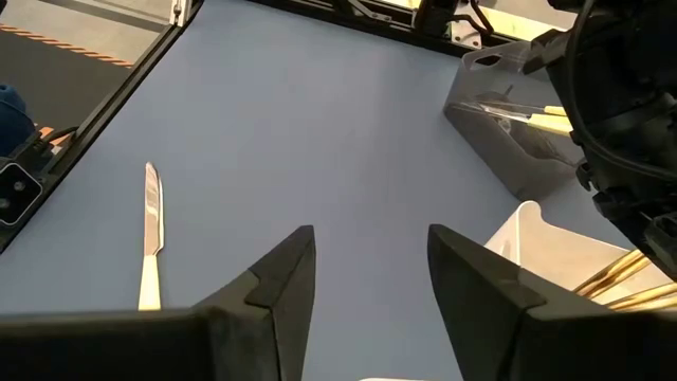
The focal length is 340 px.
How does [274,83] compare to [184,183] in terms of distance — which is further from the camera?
[274,83]

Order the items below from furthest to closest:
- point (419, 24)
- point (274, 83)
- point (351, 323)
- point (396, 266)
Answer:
point (419, 24) → point (274, 83) → point (396, 266) → point (351, 323)

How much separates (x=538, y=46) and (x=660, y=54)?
9.2cm

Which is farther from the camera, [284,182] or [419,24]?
[419,24]

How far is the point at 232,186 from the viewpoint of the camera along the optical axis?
0.367 m

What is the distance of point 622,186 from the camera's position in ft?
0.746

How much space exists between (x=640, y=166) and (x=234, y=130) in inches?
14.59

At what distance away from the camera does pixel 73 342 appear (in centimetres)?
3.6

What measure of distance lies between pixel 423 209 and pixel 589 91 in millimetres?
203

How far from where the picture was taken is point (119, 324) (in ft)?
0.118

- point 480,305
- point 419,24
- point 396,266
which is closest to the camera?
point 480,305

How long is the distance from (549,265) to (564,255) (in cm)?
1.7

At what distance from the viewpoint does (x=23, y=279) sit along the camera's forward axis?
0.940 feet

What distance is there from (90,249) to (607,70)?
41.8 cm

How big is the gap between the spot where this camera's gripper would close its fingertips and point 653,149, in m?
0.207

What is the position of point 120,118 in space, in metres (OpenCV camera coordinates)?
(-0.251, -0.083, 0.395)

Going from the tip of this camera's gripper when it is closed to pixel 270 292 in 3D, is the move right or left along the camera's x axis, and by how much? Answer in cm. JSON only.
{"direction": "left", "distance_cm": 2.4}

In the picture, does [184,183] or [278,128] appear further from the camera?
[278,128]

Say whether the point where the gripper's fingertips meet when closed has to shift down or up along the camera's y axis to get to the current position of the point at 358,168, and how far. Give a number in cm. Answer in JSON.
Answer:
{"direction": "up", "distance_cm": 4.3}

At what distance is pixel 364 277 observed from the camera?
0.335 m

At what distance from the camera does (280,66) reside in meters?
0.488

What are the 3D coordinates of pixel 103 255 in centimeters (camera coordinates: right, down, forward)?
(-21.0, 5.9, 30.7)

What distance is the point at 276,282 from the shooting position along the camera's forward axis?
71mm

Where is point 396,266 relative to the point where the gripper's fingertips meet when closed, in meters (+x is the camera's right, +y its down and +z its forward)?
(0.048, 0.058, 0.238)

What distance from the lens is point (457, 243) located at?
0.296ft

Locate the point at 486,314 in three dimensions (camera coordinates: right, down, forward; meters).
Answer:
(0.031, 0.026, 0.071)

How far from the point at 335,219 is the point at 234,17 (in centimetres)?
37.9
